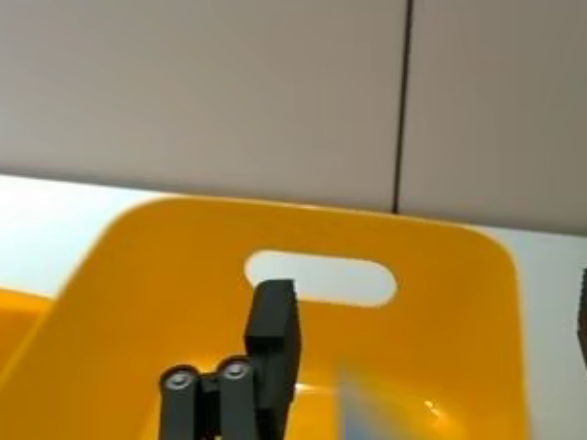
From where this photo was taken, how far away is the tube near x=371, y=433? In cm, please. 40.4cm.
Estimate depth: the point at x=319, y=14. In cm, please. 46.0cm.
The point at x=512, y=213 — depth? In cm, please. 51.6cm.
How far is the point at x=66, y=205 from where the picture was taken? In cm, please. 58.0cm.
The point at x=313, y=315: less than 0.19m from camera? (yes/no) No.
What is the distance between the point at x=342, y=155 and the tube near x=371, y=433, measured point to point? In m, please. 0.198m.
